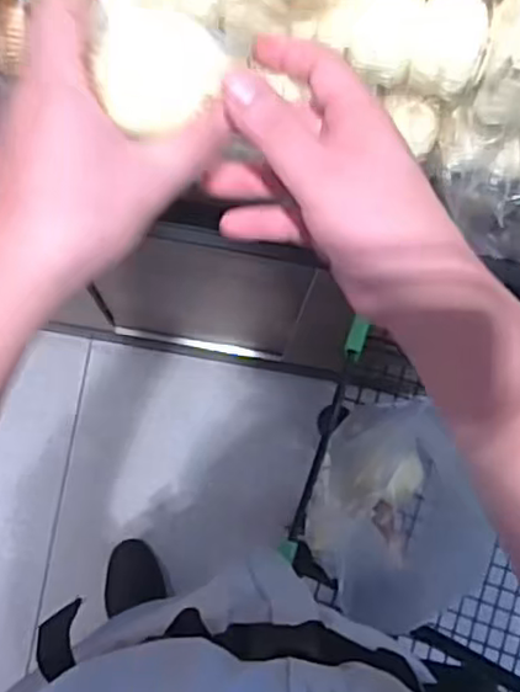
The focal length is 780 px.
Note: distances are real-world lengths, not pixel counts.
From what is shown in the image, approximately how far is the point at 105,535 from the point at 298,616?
105.2cm

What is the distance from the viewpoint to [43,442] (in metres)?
1.434

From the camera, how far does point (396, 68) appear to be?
1.689ft

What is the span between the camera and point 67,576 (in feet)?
4.622

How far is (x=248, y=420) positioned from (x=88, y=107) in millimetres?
1113

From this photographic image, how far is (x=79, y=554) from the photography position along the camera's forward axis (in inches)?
55.79

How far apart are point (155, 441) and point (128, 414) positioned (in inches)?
2.82

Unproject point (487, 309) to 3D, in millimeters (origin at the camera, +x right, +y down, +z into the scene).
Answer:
(99, -14, 339)

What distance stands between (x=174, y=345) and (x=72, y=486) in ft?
1.064

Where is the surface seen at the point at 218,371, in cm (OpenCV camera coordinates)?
(-7.6, 5.3, 145.5)

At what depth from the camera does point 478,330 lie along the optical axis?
13.46 inches

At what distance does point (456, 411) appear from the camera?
1.167 ft

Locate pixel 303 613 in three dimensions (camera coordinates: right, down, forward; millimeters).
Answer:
(26, 157, 445)

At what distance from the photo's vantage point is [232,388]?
1451 mm

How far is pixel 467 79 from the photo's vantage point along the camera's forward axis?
499 millimetres

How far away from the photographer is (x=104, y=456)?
57.18 inches
